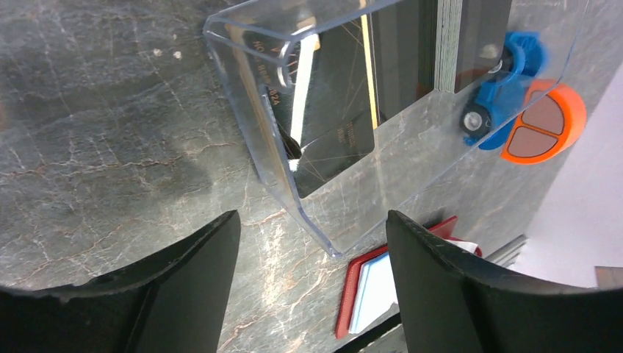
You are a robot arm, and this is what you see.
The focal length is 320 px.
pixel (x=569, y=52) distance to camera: 36 centimeters
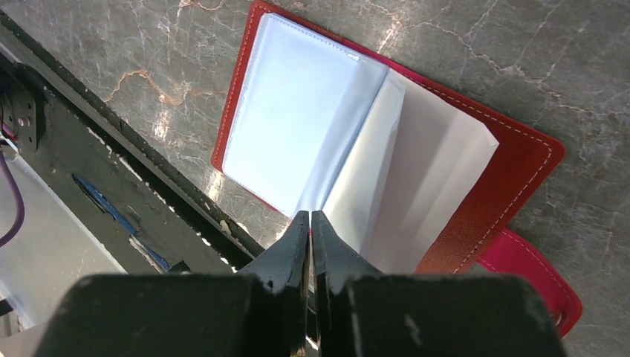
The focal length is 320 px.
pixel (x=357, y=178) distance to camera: 16 centimeters
